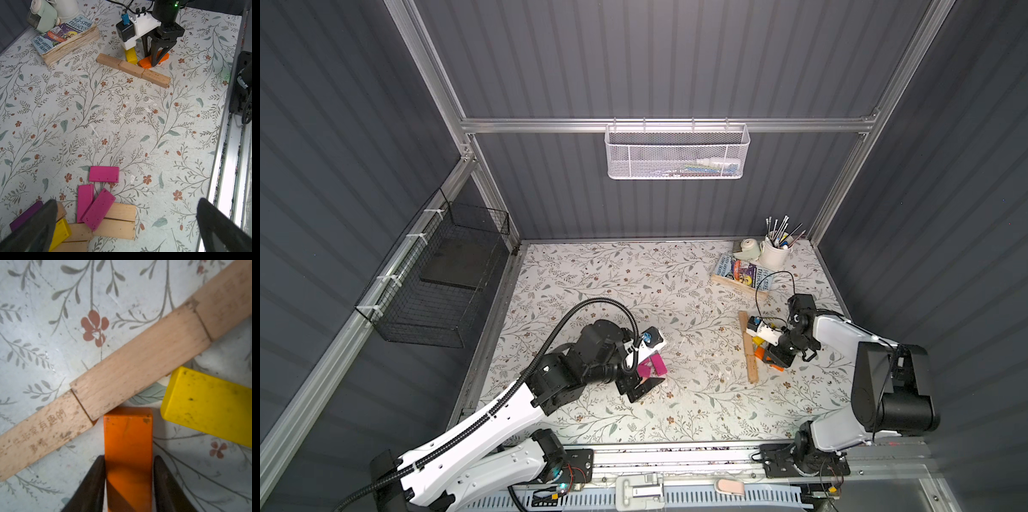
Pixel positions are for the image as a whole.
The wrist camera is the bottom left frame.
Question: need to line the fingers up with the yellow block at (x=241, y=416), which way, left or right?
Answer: Right

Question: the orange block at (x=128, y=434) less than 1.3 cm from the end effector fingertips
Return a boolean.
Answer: False

